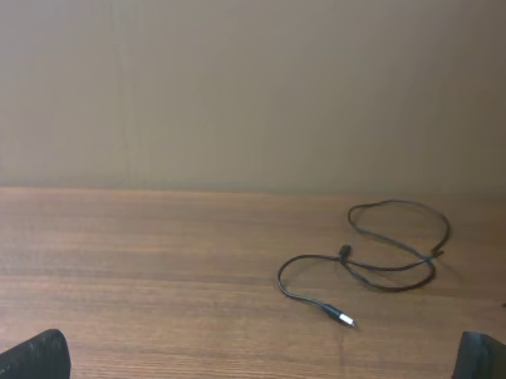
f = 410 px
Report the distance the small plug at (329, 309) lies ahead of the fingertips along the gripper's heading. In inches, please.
9.3
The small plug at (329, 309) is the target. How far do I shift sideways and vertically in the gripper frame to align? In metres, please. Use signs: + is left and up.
(-0.056, -0.180)
